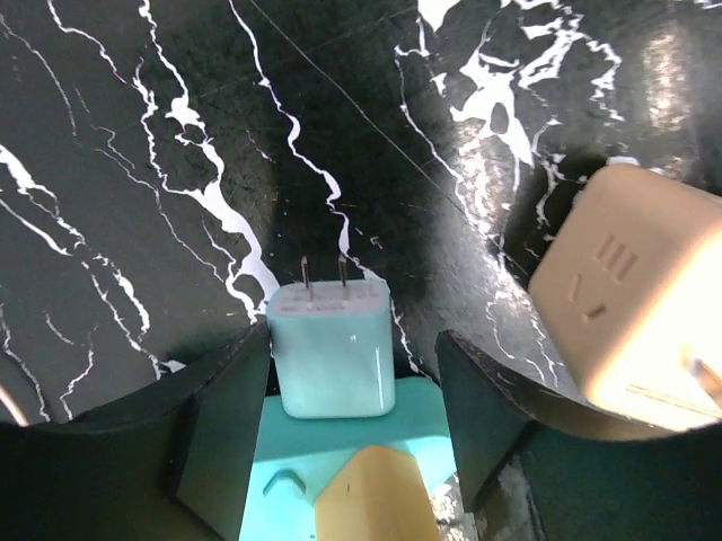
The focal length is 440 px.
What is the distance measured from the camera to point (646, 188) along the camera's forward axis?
4.59 inches

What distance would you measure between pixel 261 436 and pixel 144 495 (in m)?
0.10

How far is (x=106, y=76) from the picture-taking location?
139mm

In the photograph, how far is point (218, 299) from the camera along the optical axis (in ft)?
0.56

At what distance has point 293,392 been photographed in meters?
0.15

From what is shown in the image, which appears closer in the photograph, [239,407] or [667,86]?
[239,407]

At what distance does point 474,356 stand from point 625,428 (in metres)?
0.05

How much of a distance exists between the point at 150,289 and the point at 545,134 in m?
0.15

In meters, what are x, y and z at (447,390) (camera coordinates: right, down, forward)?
(0.026, 0.036, 0.136)

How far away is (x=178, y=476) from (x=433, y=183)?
0.378 feet

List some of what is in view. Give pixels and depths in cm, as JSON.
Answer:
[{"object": "pale teal two-prong adapter", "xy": [333, 348], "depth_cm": 14.6}, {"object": "teal strip", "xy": [339, 440], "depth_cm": 15.3}]

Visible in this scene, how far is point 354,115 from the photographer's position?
14.2 cm

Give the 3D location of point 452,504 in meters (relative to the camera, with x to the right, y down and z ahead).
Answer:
(0.044, 0.113, 0.215)

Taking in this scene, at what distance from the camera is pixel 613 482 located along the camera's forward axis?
0.174ft

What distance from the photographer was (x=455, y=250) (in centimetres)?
16.0

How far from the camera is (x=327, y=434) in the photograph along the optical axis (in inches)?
6.09
